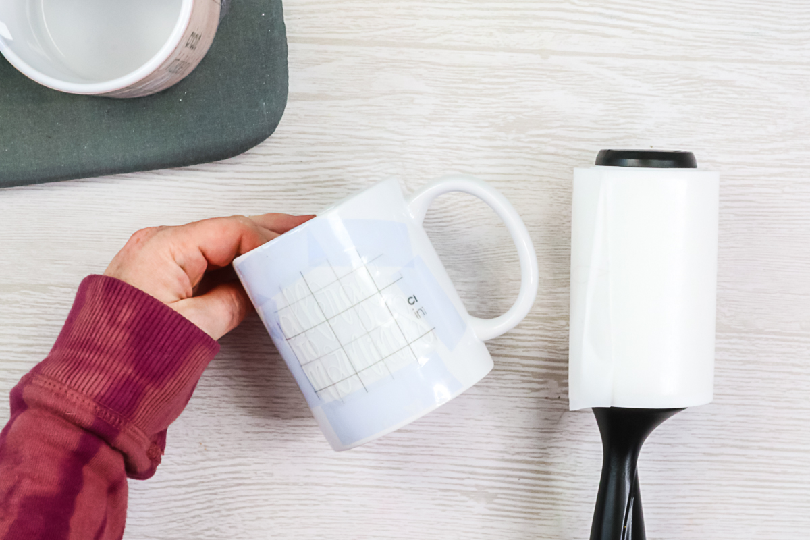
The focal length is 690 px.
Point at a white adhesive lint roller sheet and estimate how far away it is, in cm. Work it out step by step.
Position in the image: (641, 287)
Edges: (639, 406), (646, 169)
Size in the image = √((646 − 639)² + (406 − 169)²) = 237 px
Physical size ≈ 11.0 cm
Depth = focal length × physical size ÷ size in the image = 690 × 11.0 ÷ 237 = 32.0 cm
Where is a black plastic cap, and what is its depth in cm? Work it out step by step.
Position in the image: (647, 158)
Edges: (596, 157), (696, 160)
Size in the image = √((696 − 596)² + (160 − 157)²) = 100 px
Physical size ≈ 4.6 cm
Depth = focal length × physical size ÷ size in the image = 690 × 4.6 ÷ 100 = 31.7 cm
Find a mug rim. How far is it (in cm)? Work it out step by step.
Position in the image: (317, 217)
Edges: (231, 264), (393, 177)
Size in the image = √((393 − 231)² + (264 − 177)²) = 184 px
Physical size ≈ 7.8 cm
Depth = focal length × physical size ÷ size in the image = 690 × 7.8 ÷ 184 = 29.2 cm
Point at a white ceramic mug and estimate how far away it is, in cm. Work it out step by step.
Position in the image: (376, 308)
Edges: (291, 369), (515, 211)
Size in the image = √((515 − 291)² + (369 − 211)²) = 274 px
Physical size ≈ 11.9 cm
Depth = focal length × physical size ÷ size in the image = 690 × 11.9 ÷ 274 = 30.0 cm
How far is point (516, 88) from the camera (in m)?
0.371
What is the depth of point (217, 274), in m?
0.366
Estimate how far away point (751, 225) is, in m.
0.375
